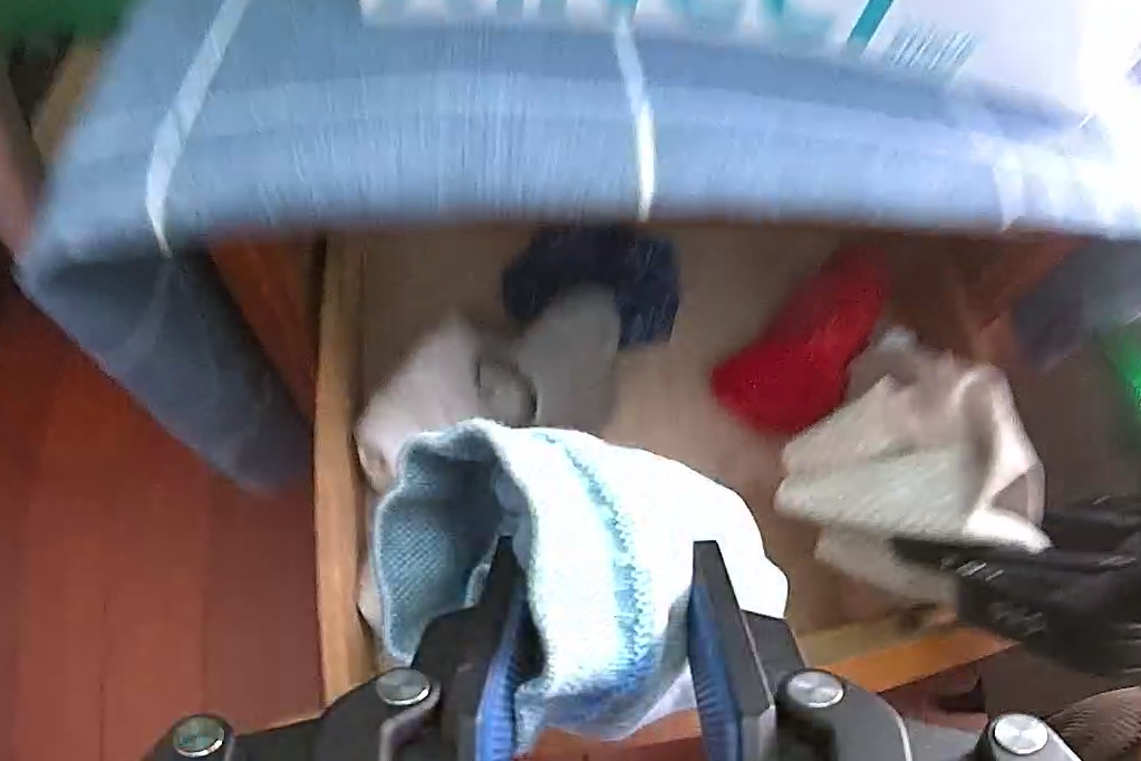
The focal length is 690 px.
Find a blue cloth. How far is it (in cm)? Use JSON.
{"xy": [620, 260], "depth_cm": 39.5}
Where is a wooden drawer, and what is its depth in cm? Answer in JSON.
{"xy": [385, 285], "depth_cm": 39.7}
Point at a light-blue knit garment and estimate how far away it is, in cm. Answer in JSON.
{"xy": [602, 521], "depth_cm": 10.1}
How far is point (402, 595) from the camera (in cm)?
11.2
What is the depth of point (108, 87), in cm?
15.8
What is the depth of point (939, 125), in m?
0.20
